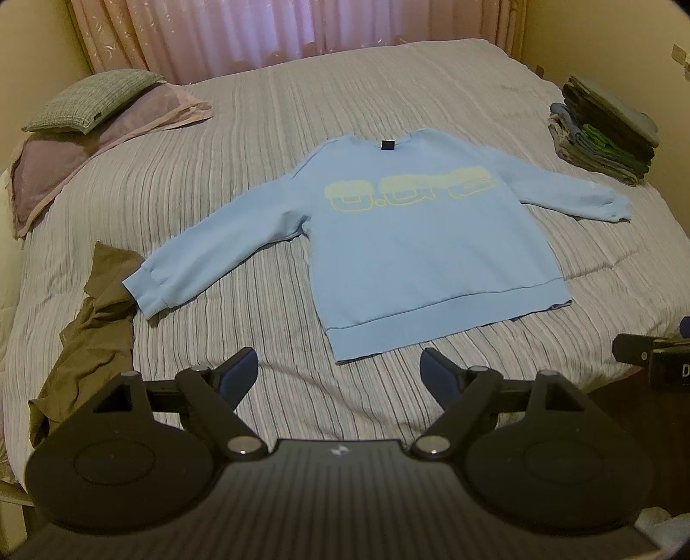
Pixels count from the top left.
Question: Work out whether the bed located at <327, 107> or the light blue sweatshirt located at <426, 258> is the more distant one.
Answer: The bed.

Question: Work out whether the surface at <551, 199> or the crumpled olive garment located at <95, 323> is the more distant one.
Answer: The surface at <551, 199>.

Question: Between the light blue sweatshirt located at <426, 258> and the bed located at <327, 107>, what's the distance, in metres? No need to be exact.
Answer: 0.61 metres.

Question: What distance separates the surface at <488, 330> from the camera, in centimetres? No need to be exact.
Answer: 45 centimetres.

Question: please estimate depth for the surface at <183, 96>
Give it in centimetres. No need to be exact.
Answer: 84 centimetres.

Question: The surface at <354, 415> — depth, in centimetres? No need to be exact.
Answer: 40 centimetres.

